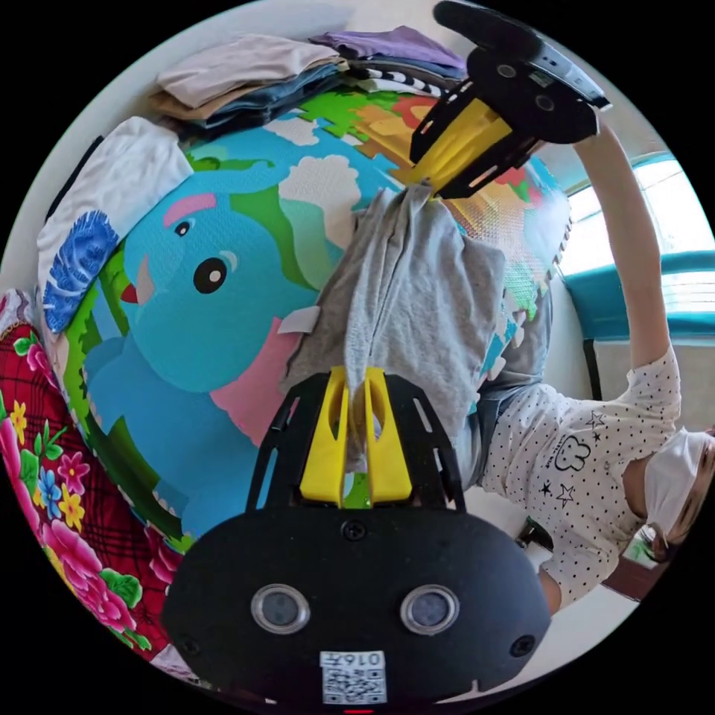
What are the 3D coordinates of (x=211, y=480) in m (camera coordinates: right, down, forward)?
(-0.196, 0.154, 0.210)

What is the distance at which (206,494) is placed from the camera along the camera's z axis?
20.7 cm

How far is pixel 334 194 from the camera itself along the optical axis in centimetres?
23.5

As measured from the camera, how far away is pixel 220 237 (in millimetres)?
207

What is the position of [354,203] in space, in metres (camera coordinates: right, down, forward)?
(-0.007, -0.224, 0.241)

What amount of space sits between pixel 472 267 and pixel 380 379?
10.19 inches

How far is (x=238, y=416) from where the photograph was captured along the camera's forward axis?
22.1 cm

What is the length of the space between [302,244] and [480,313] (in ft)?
0.84

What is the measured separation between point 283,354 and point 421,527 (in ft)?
0.73

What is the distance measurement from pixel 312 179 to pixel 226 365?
0.28 m

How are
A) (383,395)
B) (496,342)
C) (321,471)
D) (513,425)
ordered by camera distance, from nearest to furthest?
(321,471), (383,395), (496,342), (513,425)

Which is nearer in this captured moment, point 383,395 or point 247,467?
point 383,395

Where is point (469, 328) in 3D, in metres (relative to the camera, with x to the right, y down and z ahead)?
(0.149, -0.049, 0.257)

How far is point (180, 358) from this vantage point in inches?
7.96

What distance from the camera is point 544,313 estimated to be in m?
0.47

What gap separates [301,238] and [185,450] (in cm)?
31.4

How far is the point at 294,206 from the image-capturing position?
226 mm

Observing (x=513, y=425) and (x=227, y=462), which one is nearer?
(x=227, y=462)

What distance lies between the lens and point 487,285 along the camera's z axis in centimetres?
25.6

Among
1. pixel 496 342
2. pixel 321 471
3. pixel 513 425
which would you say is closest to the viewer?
pixel 321 471

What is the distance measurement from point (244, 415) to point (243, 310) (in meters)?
0.12

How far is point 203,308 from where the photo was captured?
20.8 cm

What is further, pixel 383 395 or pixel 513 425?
pixel 513 425
